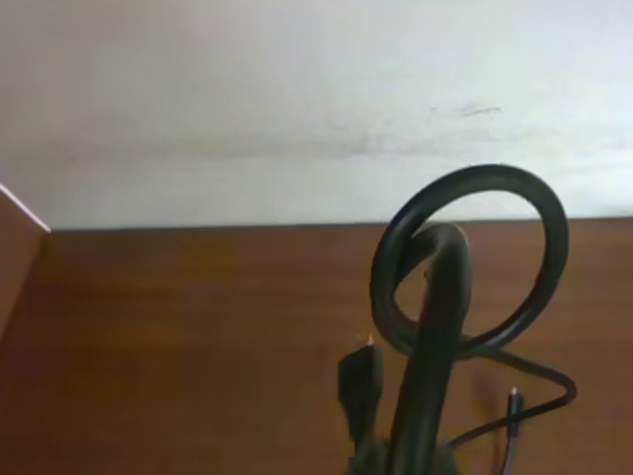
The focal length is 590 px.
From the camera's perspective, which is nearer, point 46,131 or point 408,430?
point 408,430

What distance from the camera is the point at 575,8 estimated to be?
1.426ft

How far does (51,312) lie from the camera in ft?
2.363

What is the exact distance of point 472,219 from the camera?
675 millimetres

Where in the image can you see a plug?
[359,383]

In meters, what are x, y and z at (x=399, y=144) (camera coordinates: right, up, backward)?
(0.084, 0.092, -0.586)

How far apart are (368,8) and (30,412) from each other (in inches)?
20.64

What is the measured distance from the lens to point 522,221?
0.660 m

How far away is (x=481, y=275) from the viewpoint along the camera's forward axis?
24.90 inches

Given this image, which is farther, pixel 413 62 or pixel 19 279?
pixel 19 279

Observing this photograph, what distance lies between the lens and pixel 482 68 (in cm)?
49.5

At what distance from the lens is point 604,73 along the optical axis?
47.9cm

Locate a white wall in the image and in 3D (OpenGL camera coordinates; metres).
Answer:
(377,62), at (0.054, 0.149, -0.507)

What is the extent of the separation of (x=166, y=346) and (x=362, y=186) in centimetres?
27.3

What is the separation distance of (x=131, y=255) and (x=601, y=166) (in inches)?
21.38

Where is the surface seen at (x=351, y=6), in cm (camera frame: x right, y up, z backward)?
(2.9, 17.9, -46.6)

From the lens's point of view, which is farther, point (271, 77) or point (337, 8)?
point (271, 77)

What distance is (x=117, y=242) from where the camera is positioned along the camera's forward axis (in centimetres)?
75.9

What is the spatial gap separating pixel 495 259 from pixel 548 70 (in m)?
0.227
